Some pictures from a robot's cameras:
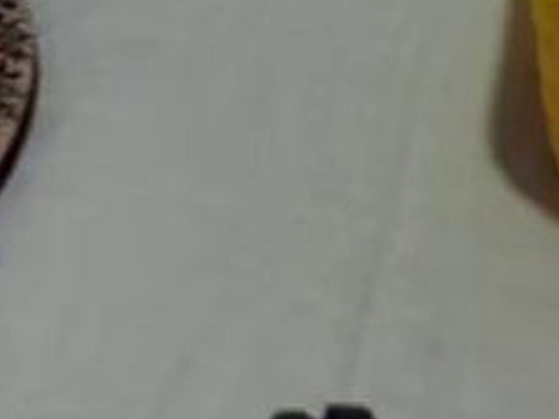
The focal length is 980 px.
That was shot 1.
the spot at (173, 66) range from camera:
40.5cm.
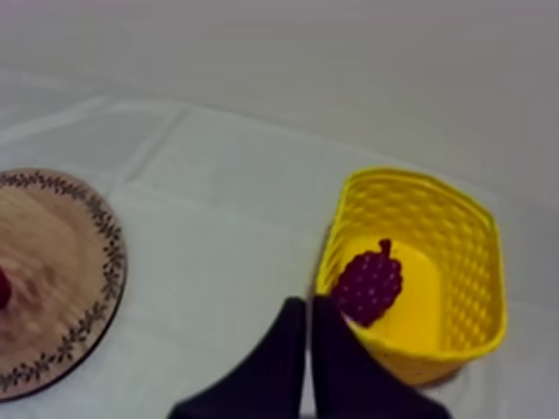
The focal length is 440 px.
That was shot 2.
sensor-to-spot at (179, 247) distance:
47.0cm.
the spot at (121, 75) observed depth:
64.2cm.
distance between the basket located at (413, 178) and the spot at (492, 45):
23.1cm.
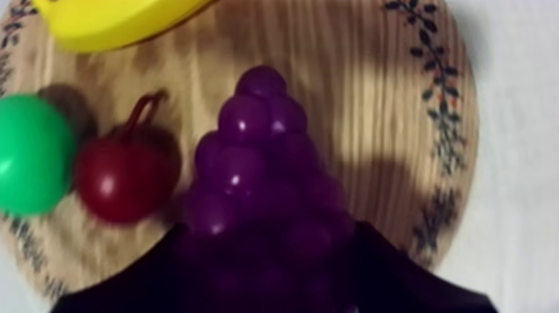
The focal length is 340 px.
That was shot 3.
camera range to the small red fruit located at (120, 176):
13.0cm.
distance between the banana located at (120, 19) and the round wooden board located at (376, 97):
12.6cm.
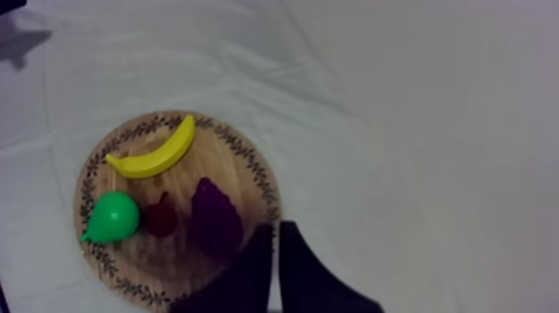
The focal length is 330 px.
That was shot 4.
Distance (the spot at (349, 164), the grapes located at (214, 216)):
24.7cm.
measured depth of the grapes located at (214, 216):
42.3cm.
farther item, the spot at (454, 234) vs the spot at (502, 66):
The spot at (454, 234).
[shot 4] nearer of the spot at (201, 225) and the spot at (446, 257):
The spot at (201, 225).
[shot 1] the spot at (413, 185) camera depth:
36.1cm.
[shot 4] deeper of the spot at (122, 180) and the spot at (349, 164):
The spot at (349, 164).
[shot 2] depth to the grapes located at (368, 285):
41.7cm.
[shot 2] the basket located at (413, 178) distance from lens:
45.7cm.
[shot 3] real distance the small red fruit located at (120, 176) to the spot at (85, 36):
7.1cm.
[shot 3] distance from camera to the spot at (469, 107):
15.4cm.
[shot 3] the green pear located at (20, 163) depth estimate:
12.0cm.
